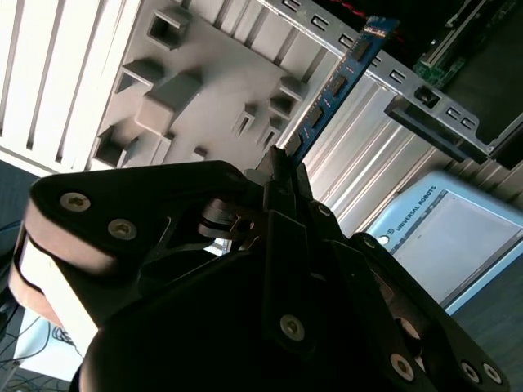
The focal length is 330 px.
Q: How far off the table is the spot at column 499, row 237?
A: 0.025 metres
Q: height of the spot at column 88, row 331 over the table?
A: 0.362 metres
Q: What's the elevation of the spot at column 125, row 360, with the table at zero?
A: 0.373 metres
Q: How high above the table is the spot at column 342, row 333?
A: 0.353 metres
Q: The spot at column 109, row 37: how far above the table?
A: 0.000 metres
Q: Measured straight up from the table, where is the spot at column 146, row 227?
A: 0.340 metres
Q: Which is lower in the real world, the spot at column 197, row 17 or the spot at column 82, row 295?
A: the spot at column 197, row 17
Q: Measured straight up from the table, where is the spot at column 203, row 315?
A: 0.359 metres
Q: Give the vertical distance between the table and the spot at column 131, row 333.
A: 0.368 metres
